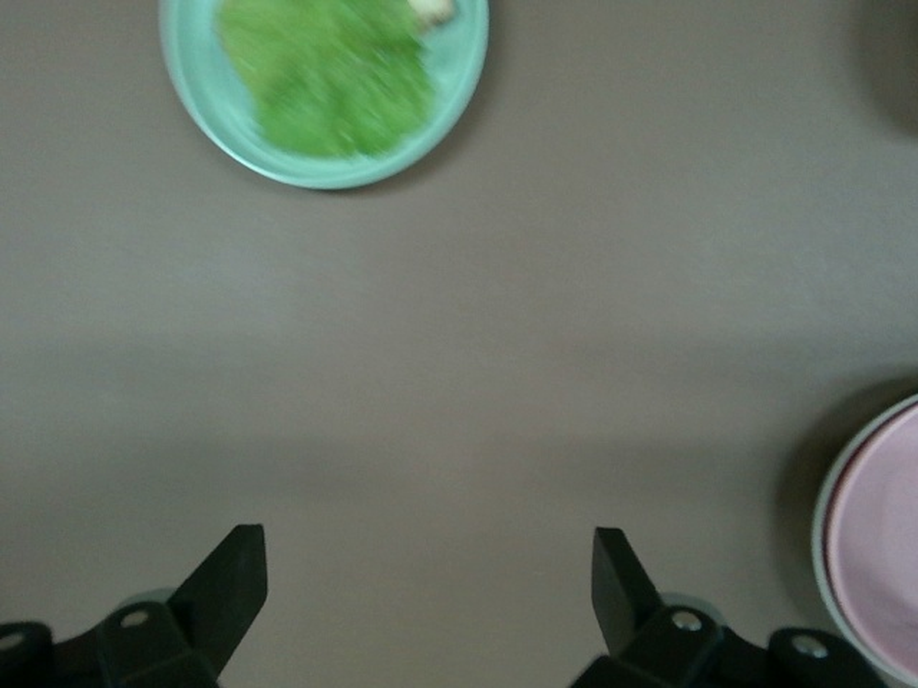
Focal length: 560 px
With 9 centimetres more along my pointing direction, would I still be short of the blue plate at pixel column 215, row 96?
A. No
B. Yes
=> B
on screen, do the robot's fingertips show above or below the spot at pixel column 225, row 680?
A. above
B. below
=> A
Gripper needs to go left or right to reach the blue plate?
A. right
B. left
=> B
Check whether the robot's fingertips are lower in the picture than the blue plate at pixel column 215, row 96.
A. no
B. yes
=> B
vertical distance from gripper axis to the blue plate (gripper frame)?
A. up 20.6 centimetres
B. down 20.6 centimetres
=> A
